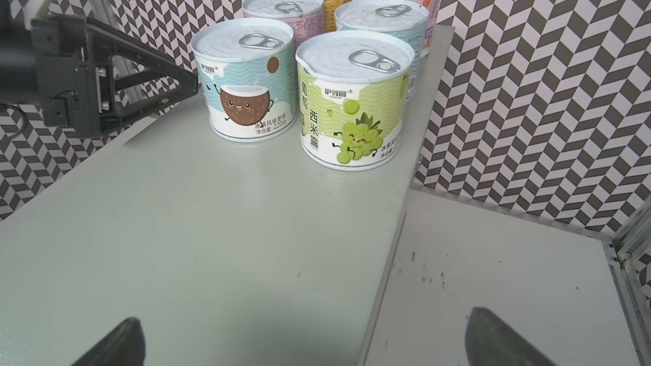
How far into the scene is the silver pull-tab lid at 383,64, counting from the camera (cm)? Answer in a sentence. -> The camera is separated from the silver pull-tab lid at 383,64 by 18.3 cm.
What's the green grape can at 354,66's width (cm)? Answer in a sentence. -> To grasp the green grape can at 354,66, the gripper must open about 6.5 cm.
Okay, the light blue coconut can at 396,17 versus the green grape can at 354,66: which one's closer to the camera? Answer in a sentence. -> Comparing the light blue coconut can at 396,17 and the green grape can at 354,66, the smaller distance from the camera belongs to the green grape can.
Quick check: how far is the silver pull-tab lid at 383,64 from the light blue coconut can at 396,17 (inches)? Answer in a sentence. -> In the real scene, the silver pull-tab lid at 383,64 and the light blue coconut can at 396,17 are separated by 3.0 in, point to point.
